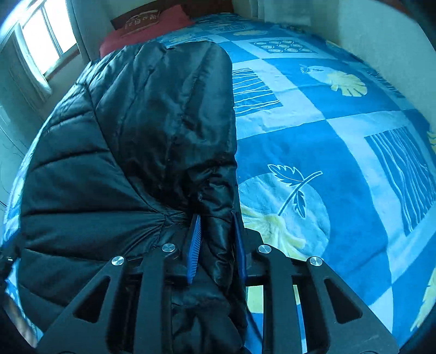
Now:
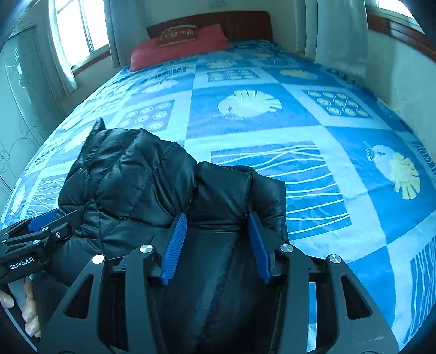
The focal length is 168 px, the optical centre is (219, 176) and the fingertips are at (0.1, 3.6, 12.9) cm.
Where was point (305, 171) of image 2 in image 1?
[240, 83]
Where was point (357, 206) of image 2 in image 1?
[288, 96]
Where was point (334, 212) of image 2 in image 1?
[265, 100]
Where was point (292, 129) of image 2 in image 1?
[234, 64]
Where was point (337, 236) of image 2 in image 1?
[268, 112]
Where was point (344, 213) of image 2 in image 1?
[275, 100]
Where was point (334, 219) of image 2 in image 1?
[265, 104]
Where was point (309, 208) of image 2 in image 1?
[243, 100]
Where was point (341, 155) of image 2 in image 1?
[273, 71]
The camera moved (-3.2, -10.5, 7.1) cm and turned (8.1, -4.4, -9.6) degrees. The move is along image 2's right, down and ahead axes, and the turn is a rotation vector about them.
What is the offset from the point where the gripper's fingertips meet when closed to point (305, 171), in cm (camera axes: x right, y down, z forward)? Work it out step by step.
Same point in image 1: (240, 83)
Lens distortion: too large to triangulate
Estimated depth: about 19.4 cm
Right of the camera: about 11.0 cm
Down from the camera: about -0.6 cm
Offset = (right, down, depth) - fingertips = (11.0, -0.6, 19.4) - (0.1, 3.6, 12.9) = (10.9, -4.2, 6.5) cm
Would closing now pinch that exact spot? no
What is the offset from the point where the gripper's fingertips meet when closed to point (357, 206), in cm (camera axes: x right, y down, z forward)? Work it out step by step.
Same point in image 1: (288, 96)
Lens distortion: too large to triangulate
Estimated depth: about 14.7 cm
Right of the camera: about 16.6 cm
Down from the camera: about 3.6 cm
Offset = (right, down, depth) - fingertips = (16.6, 3.6, 14.7) - (0.1, 3.6, 12.9) = (16.5, 0.0, 1.8) cm
Would closing now pinch that exact spot? no
